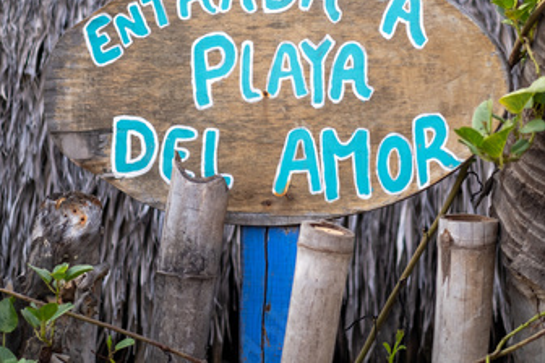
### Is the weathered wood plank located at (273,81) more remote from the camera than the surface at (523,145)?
yes

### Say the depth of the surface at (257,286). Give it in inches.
67.5 in

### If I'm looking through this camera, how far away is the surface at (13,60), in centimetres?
210.6 cm

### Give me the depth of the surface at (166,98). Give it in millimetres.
1730 mm

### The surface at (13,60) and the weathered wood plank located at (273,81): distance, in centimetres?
62.9 cm

